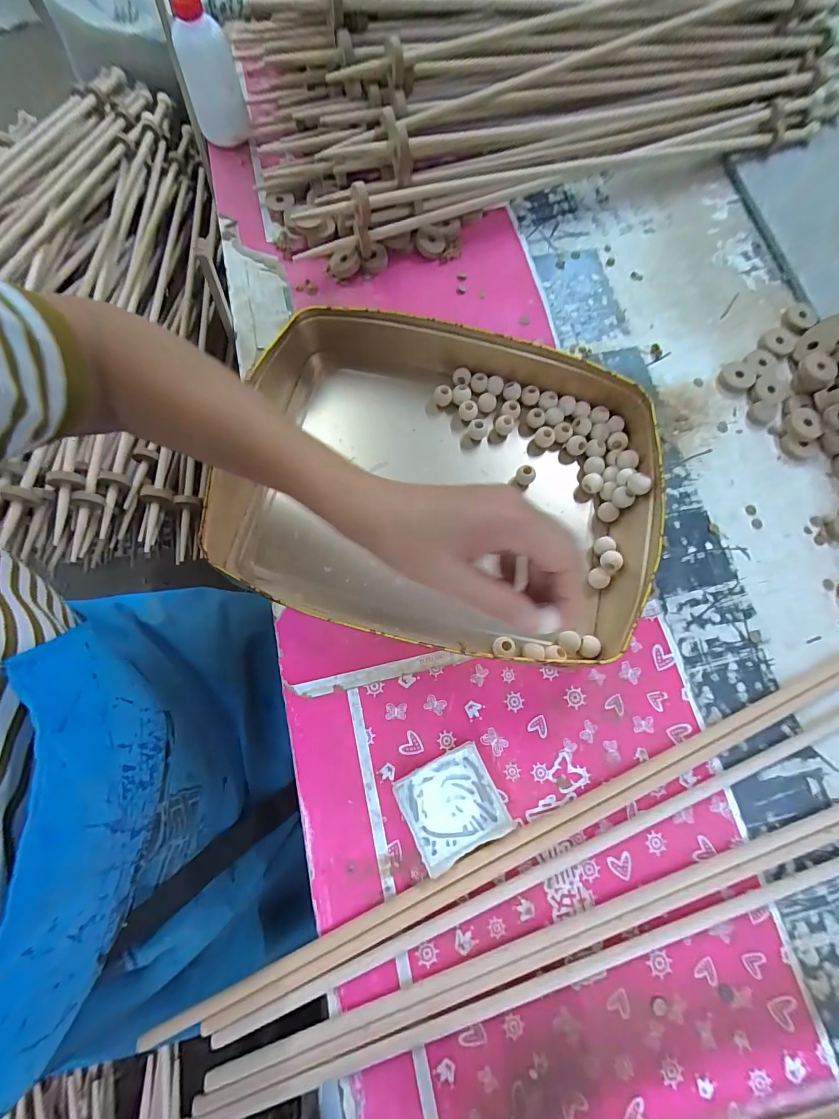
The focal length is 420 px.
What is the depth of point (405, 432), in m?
0.363
